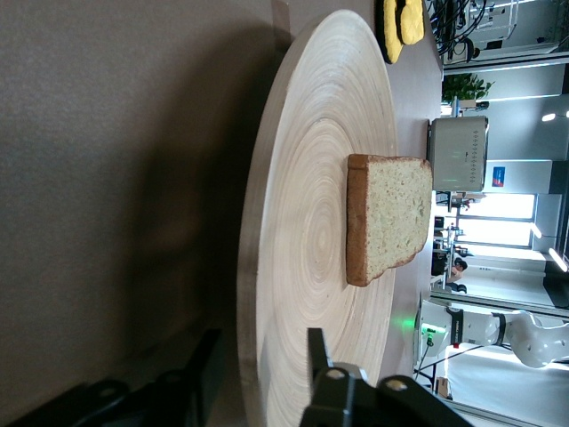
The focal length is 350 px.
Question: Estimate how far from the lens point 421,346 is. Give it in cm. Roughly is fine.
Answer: The distance between the lens and point 421,346 is 120 cm.

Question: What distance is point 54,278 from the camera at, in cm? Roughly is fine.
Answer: Point 54,278 sits 10 cm from the camera.

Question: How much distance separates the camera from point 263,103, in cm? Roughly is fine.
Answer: The depth of point 263,103 is 20 cm.

